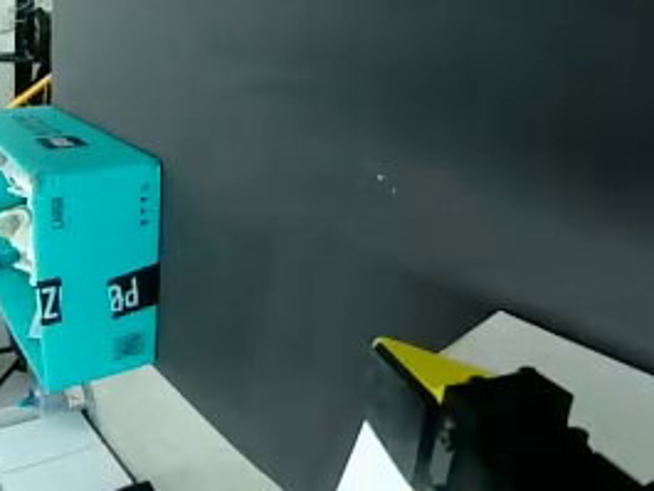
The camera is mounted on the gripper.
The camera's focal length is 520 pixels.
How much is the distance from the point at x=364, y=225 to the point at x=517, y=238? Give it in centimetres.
12.3
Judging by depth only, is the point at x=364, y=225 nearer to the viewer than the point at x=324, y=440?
yep
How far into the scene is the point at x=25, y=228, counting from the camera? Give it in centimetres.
68.7
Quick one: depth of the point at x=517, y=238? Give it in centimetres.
31.4
